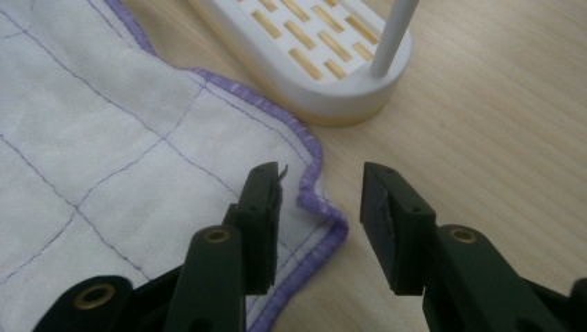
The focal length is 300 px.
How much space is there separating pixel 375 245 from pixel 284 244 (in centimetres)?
3.6

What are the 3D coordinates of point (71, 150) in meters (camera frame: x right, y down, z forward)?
(-0.090, -0.006, 0.121)

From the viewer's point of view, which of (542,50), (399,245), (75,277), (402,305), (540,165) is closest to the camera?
(399,245)

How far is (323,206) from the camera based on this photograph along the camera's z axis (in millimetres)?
114

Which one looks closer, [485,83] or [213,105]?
[213,105]

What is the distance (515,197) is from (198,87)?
5.93 inches

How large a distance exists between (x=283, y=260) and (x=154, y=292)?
0.203ft

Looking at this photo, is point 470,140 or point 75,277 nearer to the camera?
point 75,277

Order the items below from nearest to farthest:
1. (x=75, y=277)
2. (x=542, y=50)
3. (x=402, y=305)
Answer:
(x=75, y=277), (x=402, y=305), (x=542, y=50)

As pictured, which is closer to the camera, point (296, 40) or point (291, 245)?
point (291, 245)

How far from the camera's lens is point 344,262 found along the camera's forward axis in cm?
12.3

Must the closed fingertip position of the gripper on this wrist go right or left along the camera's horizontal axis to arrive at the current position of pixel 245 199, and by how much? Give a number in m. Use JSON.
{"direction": "left", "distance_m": 0.021}

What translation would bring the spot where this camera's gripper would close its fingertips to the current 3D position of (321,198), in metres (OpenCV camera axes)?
(0.003, 0.006, 0.006)

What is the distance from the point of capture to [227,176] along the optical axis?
11.7 cm

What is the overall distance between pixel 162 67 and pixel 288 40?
0.061 m

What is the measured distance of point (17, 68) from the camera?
0.144 m

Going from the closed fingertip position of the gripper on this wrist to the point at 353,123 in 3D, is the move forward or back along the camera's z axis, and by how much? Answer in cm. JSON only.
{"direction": "forward", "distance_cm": 3.2}

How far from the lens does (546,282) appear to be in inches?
4.74

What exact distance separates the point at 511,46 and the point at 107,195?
0.213 m

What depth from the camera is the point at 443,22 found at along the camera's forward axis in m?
0.171

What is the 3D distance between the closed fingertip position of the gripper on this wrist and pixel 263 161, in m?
0.024

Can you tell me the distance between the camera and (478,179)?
5.38 inches

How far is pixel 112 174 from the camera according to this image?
115 millimetres

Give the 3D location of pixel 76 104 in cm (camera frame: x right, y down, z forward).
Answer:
(-9.6, -2.7, 13.3)

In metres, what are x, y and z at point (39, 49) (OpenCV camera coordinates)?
(-0.126, -0.058, 0.148)

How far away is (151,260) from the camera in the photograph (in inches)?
3.88

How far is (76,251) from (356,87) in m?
0.118
